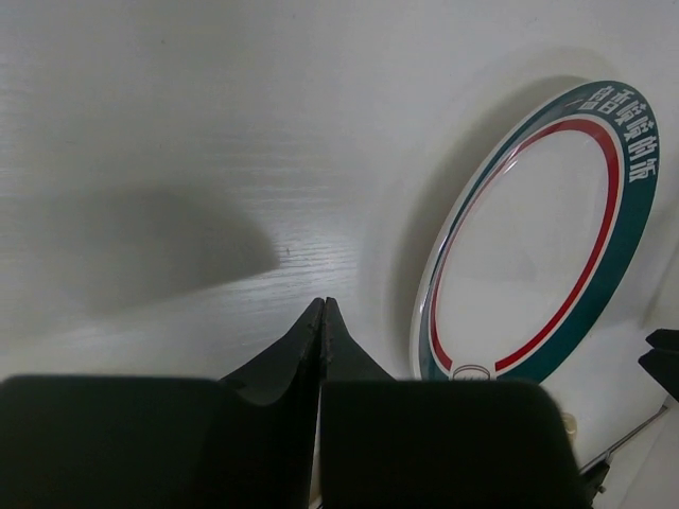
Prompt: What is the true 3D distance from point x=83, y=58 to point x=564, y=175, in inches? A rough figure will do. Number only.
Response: 9

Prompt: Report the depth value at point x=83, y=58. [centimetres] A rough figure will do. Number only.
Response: 10

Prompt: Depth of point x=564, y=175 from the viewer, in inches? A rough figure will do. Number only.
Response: 9

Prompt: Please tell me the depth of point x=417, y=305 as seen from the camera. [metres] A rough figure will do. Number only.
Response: 0.19

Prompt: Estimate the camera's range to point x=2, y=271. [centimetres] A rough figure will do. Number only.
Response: 11

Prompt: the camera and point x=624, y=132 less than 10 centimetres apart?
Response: no

